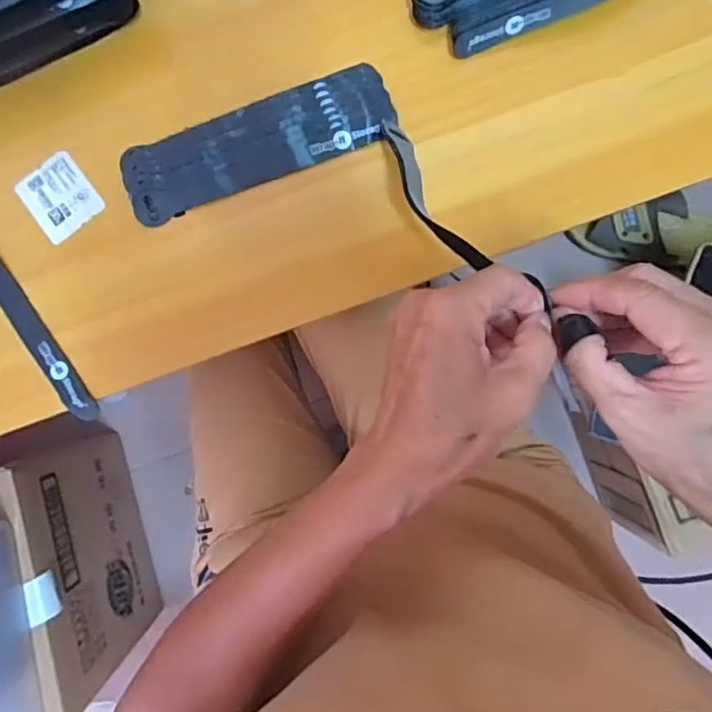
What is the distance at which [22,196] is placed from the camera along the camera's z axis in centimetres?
39.9

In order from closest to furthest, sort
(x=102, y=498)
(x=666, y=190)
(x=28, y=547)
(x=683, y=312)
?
(x=683, y=312), (x=666, y=190), (x=28, y=547), (x=102, y=498)

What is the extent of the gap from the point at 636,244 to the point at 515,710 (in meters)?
0.764

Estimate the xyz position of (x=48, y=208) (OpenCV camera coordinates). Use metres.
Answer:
(-0.233, -0.113, 0.400)

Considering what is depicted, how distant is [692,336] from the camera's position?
23.6cm

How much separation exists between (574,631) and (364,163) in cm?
30.2

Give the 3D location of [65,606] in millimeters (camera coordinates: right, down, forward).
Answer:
(-331, 277, 657)

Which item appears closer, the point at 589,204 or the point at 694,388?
the point at 694,388

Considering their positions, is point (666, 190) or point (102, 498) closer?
point (666, 190)

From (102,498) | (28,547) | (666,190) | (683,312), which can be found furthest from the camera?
(102,498)

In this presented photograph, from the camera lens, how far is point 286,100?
396 mm

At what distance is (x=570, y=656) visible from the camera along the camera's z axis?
250mm

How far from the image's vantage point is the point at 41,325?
403mm

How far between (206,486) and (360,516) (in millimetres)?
278

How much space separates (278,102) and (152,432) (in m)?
0.688

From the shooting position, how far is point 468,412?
24.9 cm

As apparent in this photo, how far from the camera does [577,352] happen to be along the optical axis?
26.6 cm

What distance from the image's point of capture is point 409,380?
0.843 feet

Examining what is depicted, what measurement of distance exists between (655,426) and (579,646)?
0.093m

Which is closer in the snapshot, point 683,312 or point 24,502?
point 683,312

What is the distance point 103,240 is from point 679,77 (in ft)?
1.409

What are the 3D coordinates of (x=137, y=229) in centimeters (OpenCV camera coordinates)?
(-16.4, -9.6, 40.2)

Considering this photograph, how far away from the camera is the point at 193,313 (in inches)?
16.21
